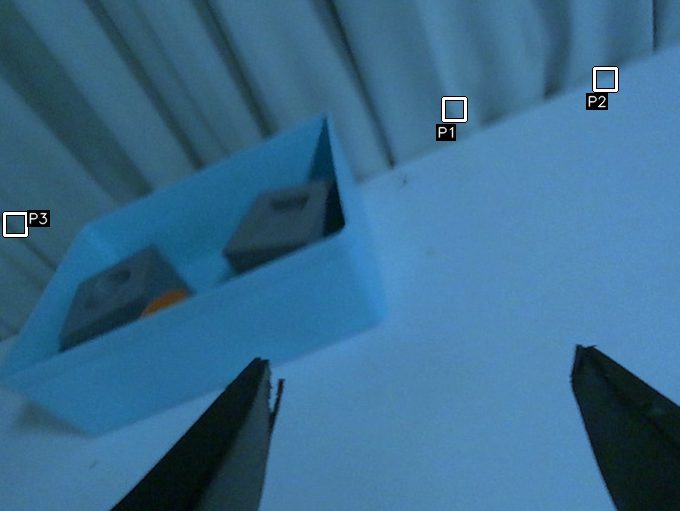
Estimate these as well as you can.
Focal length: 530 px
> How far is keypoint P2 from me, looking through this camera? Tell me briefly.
Roughly 20.2 inches from the viewpoint.
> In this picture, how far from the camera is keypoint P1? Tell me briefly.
22.4 inches, roughly.
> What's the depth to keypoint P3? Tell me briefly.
Approximately 24.8 inches.
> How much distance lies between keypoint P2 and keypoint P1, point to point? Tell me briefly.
About 5.9 inches apart.
